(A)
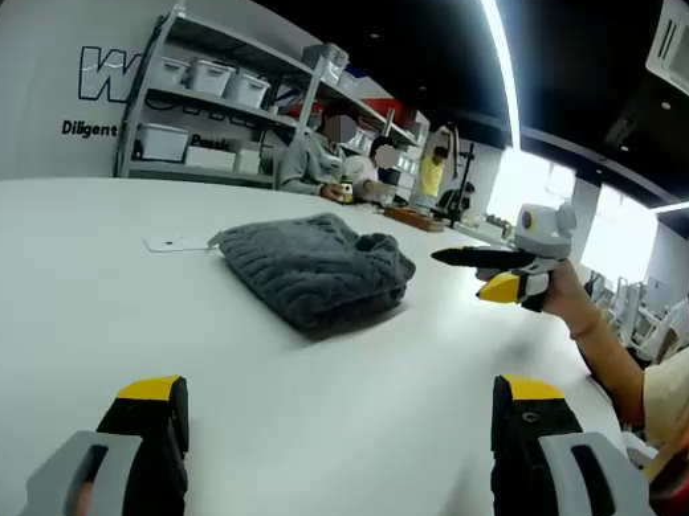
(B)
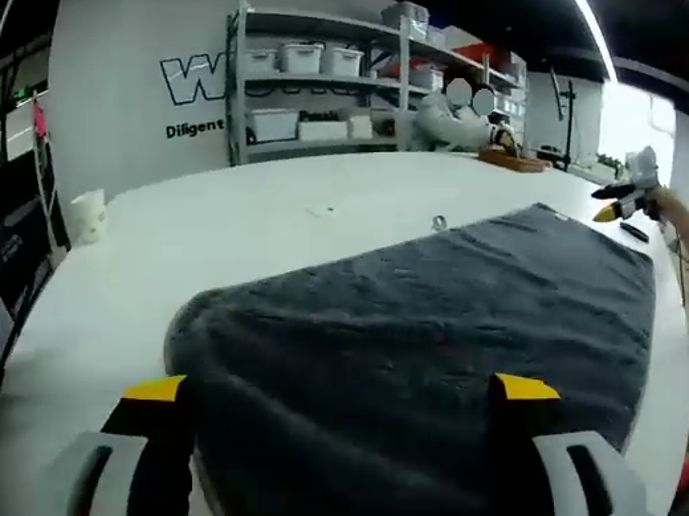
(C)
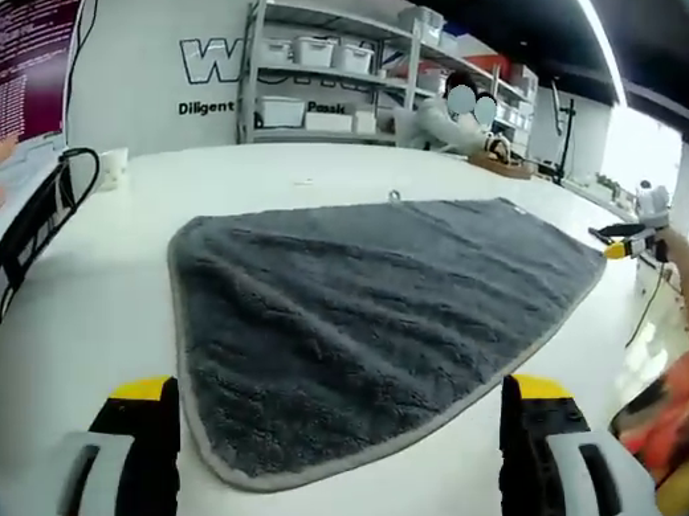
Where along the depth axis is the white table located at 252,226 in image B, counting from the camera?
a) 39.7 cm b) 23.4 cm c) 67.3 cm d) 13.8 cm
a)
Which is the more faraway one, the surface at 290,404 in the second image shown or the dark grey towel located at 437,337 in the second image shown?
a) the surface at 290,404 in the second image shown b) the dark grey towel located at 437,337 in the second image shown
b)
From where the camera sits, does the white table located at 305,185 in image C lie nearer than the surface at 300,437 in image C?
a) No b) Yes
a)
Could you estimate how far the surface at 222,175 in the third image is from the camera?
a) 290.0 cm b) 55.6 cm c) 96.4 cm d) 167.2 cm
b)
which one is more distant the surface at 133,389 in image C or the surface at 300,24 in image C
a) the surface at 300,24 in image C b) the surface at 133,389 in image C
a)
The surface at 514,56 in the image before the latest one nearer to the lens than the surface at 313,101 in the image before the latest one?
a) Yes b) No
b)
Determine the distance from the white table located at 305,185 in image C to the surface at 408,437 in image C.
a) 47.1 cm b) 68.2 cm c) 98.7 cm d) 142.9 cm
a)
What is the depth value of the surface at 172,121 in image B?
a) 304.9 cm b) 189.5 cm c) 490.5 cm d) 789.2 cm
b)
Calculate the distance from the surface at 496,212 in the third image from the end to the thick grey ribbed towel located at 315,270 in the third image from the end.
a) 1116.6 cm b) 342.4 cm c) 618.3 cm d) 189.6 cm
c)
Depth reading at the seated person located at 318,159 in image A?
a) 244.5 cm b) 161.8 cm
b)
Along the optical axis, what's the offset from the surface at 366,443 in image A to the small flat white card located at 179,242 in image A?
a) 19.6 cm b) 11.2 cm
a)
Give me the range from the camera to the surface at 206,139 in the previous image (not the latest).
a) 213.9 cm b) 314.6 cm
a)
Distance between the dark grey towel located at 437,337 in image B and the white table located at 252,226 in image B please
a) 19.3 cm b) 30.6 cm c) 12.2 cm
b)
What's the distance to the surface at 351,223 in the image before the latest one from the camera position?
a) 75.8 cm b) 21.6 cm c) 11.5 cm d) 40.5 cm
d)
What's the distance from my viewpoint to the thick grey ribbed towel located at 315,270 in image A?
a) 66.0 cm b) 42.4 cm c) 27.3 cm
c)
